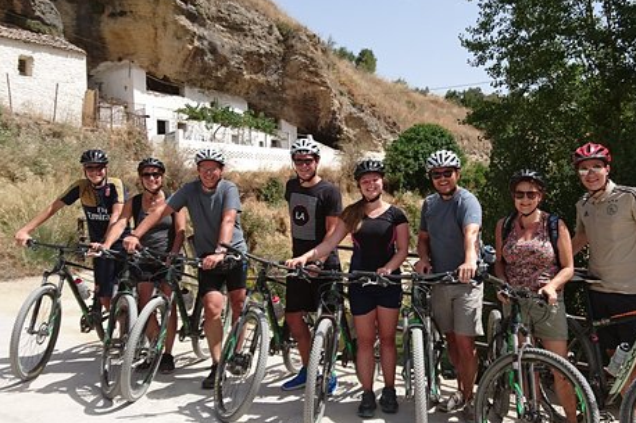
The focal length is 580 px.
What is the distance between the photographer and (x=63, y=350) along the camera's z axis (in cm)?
577

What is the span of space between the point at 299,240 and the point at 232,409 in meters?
1.30

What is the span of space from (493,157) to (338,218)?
9.53 metres

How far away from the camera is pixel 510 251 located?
11.9 ft

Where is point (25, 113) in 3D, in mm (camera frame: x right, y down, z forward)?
(-12963, -4400, 27541)

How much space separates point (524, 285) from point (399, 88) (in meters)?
58.0

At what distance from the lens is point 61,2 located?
107 ft

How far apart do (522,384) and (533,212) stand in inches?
42.0

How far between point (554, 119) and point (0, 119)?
2211 cm

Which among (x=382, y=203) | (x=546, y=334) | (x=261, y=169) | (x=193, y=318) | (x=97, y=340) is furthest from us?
(x=261, y=169)

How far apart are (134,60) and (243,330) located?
1231 inches

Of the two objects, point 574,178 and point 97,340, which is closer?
point 97,340

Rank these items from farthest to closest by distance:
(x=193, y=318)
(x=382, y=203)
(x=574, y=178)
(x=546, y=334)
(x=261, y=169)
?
(x=261, y=169) > (x=574, y=178) > (x=193, y=318) > (x=382, y=203) > (x=546, y=334)

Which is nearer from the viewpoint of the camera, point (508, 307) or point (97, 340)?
point (508, 307)

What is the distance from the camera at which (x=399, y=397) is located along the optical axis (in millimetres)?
4374

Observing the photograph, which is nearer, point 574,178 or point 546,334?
point 546,334

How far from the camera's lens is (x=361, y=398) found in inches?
169

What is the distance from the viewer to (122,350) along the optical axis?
15.3ft

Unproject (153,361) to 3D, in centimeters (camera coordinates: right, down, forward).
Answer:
(-125, 115, 461)

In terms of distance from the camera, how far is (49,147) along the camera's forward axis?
687 inches

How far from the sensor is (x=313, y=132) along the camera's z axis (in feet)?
128

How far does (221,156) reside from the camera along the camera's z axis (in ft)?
15.4

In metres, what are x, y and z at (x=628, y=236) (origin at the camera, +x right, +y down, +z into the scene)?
(1.89, 0.15, 3.40)
